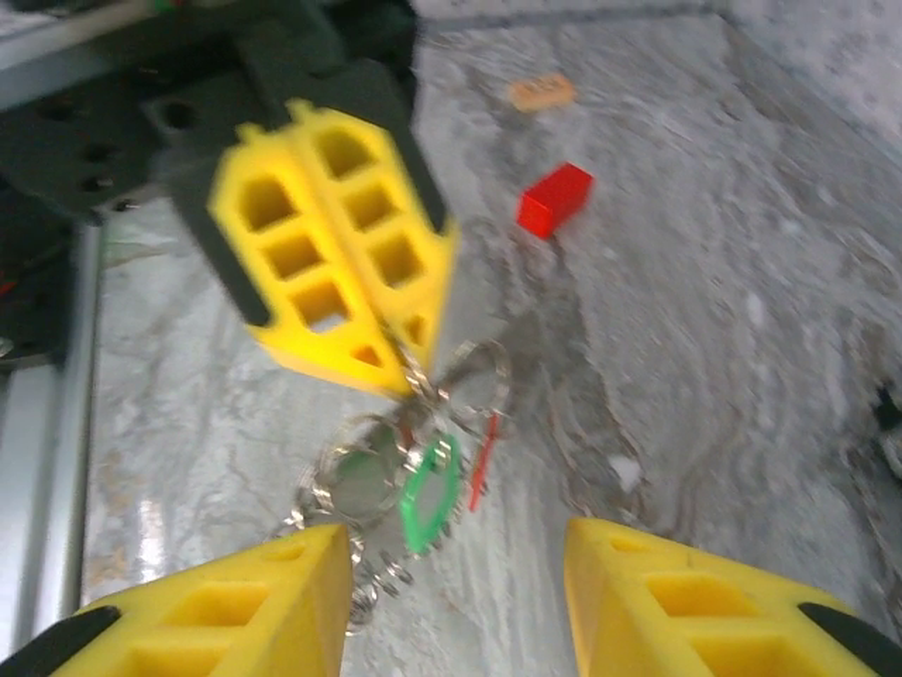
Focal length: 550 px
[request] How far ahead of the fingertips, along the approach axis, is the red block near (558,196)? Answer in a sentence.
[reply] The fingertips would draw even with the red block near (558,196) after a forward move of 355 millimetres.
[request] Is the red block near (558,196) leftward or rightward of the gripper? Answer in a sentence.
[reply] The lateral correction needed for the red block near (558,196) is to the right.
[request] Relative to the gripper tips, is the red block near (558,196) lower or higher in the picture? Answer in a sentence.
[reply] The red block near (558,196) is higher in the picture.
